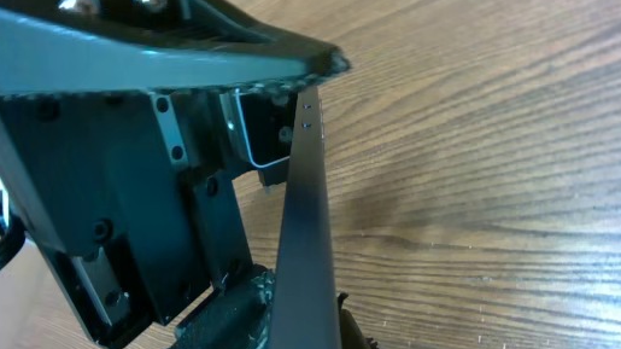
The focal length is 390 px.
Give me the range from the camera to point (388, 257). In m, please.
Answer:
0.26 m or so.
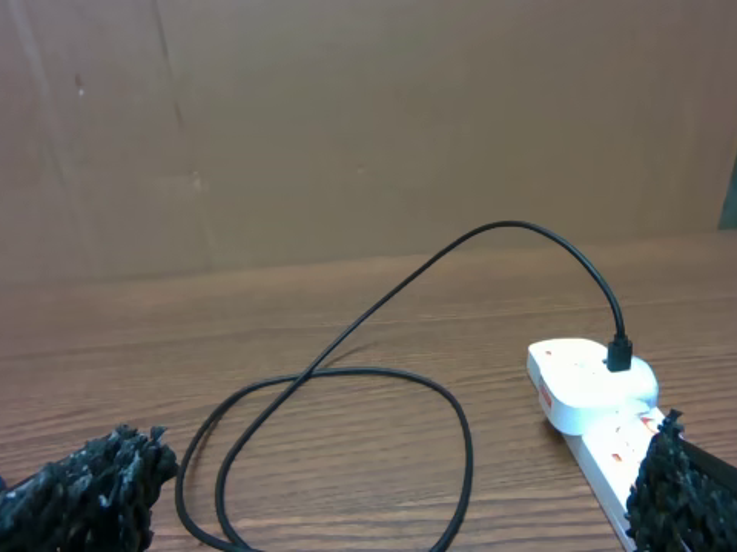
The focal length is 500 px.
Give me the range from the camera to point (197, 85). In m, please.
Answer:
0.55 m or so.
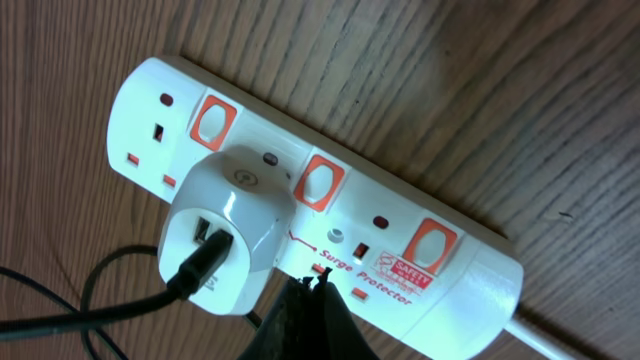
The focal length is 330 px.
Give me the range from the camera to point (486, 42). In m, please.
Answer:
0.12 m or so.
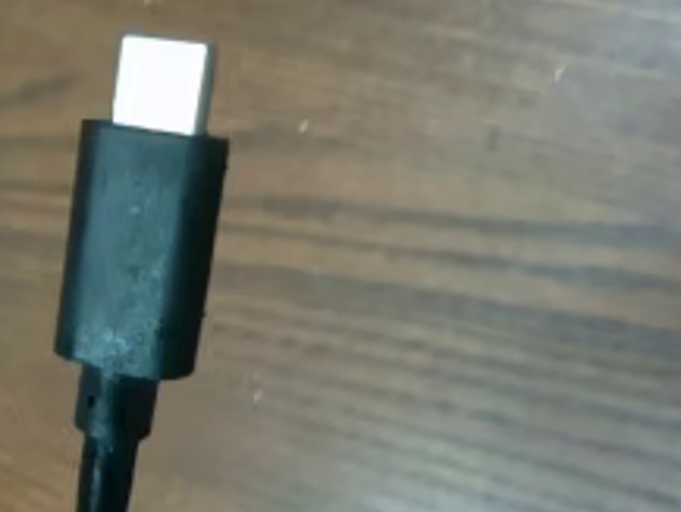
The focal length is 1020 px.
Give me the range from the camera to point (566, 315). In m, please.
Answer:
0.28 m or so.
